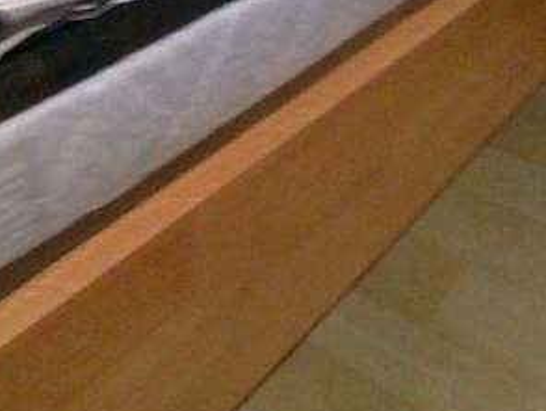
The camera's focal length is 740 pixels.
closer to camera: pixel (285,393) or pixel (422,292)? pixel (285,393)
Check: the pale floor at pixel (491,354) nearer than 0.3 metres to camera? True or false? false
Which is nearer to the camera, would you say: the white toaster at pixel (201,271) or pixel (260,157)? no white toaster visible
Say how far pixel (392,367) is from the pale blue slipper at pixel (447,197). no pale blue slipper visible
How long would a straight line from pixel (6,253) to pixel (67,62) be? about 0.078 metres
